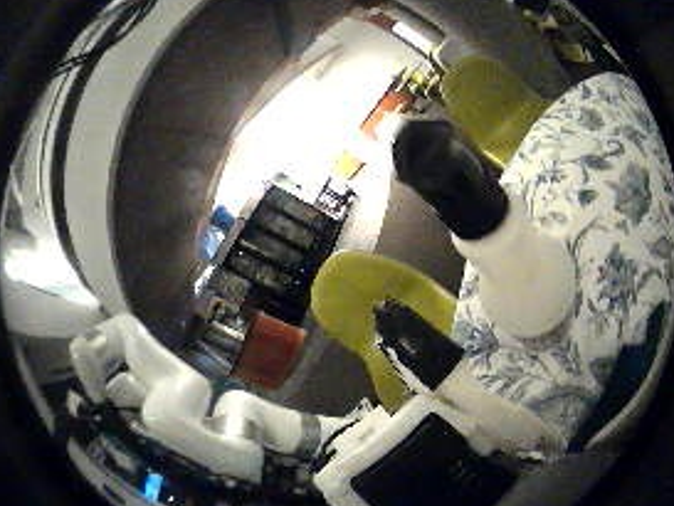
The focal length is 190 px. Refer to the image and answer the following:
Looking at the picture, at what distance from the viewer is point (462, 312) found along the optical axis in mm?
255

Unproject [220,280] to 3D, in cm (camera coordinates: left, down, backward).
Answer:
(243.4, 56.5, -355.5)

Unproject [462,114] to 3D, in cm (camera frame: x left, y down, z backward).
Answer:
(-63.8, -71.0, -69.7)

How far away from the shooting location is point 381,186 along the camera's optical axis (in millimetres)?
3350

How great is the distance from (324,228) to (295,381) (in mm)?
2905

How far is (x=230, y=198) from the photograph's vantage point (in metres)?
3.735

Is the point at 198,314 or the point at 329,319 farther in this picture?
the point at 198,314

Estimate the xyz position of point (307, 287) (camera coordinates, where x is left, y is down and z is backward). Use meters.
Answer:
(0.616, 0.718, -3.847)

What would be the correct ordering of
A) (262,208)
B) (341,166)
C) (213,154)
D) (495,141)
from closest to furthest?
1. (495,141)
2. (213,154)
3. (262,208)
4. (341,166)

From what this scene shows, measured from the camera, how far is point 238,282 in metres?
3.615

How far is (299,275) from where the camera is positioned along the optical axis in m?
3.807

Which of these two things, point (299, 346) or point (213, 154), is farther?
point (299, 346)

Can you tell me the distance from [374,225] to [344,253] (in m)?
2.118

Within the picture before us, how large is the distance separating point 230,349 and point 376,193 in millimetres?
5059

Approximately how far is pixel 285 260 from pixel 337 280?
313.9 centimetres

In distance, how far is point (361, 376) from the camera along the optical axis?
1477mm

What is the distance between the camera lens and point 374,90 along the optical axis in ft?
12.810

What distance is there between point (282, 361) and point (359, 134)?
17.806 feet

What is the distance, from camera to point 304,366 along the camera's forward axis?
2.448 meters

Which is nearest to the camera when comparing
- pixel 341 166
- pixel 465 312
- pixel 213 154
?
pixel 465 312

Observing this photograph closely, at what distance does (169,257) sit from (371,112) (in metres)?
5.520

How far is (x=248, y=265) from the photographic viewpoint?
354.7 cm

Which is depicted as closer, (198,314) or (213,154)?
(213,154)
